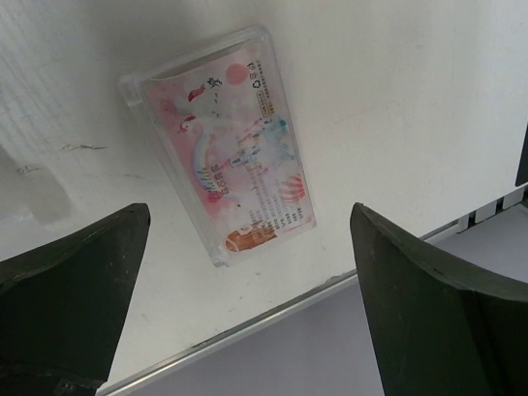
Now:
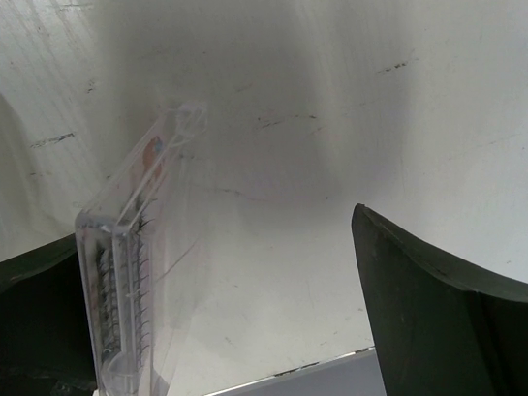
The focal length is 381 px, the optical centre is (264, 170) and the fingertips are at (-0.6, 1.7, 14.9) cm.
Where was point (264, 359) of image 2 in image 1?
[181, 332]
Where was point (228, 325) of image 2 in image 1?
[143, 302]
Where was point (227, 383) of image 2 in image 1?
[148, 362]
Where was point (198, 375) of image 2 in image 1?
[120, 356]
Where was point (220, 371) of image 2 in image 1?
[140, 349]
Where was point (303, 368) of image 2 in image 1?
[220, 338]
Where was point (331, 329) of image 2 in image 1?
[237, 295]
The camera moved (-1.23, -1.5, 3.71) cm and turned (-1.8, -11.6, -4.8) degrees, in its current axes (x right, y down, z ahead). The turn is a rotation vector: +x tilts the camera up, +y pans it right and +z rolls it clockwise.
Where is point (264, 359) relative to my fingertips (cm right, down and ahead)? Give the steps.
Same point in image 1: (181, 332)
Lens distortion: small
Without the rotation = (181, 332) rotated by (1.8, 11.6, 4.8) degrees = (248, 310)
Disparity in y = 310 − 359 = -49 px
Pixels from centre = 310 − 170 = 140 px
Depth = (focal length × move down − pixels from centre × move ahead) / disparity = (381 × (-1.5) − 140 × 3.71) / (-49) = (-571.5 − 519.4) / (-49) = -1090.9 / (-49) = 22.3 cm
Right of the camera = (x − centre x) × depth / focal length = (264 − 264) × 22.3 / 381 = 0.0 cm
Down from the camera = (y − centre y) × depth / focal length = (359 − 170) × 22.3 / 381 = 11.1 cm
From the fingertips = (right, down, depth) − fingertips = (0.0, 11.1, 22.3) − (-0.6, 1.7, 14.9) = (0.6, 9.4, 7.4) cm
Between the fingers? no
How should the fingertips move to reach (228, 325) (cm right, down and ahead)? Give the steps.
Same point in image 1: (143, 302)
Lens distortion: small
Without the rotation = (143, 302) rotated by (1.8, 11.6, 4.8) degrees = (215, 276)
Disparity in y = 276 − 325 = -49 px
Pixels from centre = 276 − 170 = 106 px
Depth = (focal length × move down − pixels from centre × move ahead) / disparity = (381 × (-1.5) − 106 × 3.71) / (-49) = (-571.5 − 393.26) / (-49) = -964.76 / (-49) = 19.7 cm
Right of the camera = (x − centre x) × depth / focal length = (228 − 264) × 19.7 / 381 = -1.9 cm
Down from the camera = (y − centre y) × depth / focal length = (325 − 170) × 19.7 / 381 = 8.0 cm
From the fingertips = (right, down, depth) − fingertips = (-1.9, 8.0, 19.7) − (-0.6, 1.7, 14.9) = (-1.3, 6.3, 4.8) cm
Between the fingers? no
